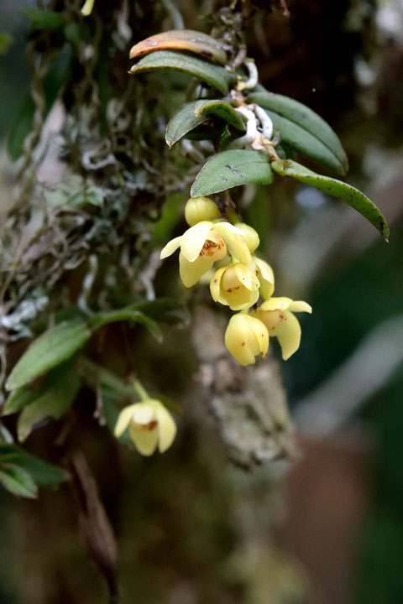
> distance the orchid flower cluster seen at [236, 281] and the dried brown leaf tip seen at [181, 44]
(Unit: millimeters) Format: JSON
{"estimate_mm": 57}
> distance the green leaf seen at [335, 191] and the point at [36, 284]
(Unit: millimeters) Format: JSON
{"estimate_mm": 91}
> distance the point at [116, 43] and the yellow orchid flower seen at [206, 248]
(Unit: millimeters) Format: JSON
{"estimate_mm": 92}
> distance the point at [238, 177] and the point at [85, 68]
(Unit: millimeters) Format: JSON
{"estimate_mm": 87}
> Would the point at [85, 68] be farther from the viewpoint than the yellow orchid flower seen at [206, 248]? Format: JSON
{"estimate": true}
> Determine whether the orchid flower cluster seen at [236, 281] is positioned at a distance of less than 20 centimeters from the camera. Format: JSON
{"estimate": true}
